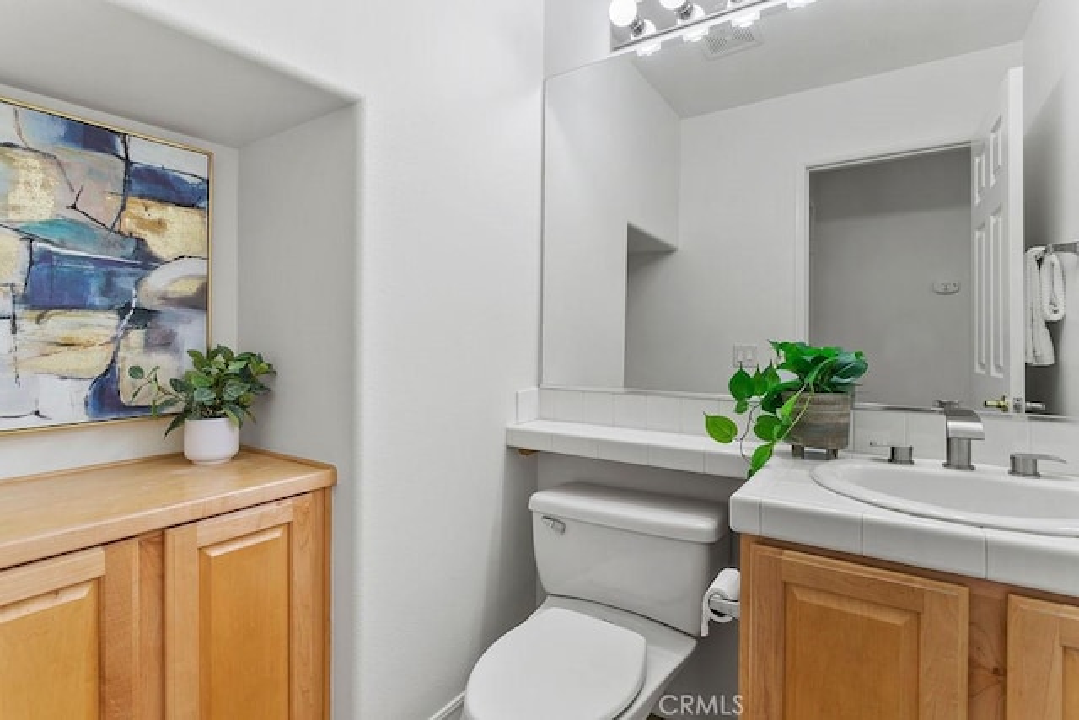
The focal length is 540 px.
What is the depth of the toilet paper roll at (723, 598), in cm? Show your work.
Endpoints: (736, 568), (701, 637)
Actual size: about 15.3 cm
Apparent size = sqrt((736 - 701)^2 + (637 - 568)^2) = 77 px
Depth = focal length * actual size / apparent size = 540 * 15.3 / 77 = 107.3 cm
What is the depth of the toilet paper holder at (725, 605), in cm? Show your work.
Endpoints: (708, 607), (740, 607)
Actual size: about 6.3 cm
Apparent size = 740 - 708 = 32 px
Depth = focal length * actual size / apparent size = 540 * 6.3 / 32 = 106.3 cm
